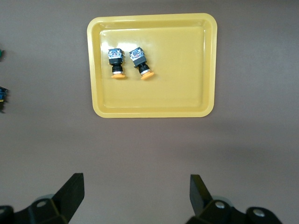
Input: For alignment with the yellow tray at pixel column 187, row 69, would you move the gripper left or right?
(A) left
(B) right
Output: B
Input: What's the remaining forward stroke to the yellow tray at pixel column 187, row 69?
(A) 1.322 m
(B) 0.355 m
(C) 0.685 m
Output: B
